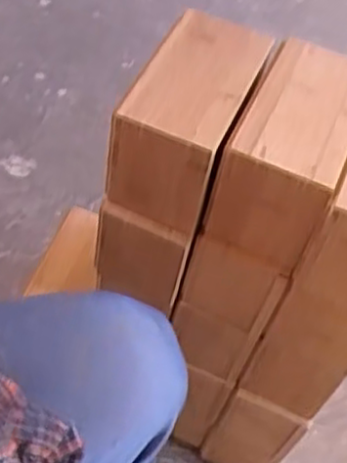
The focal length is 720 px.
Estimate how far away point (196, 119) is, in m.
0.544
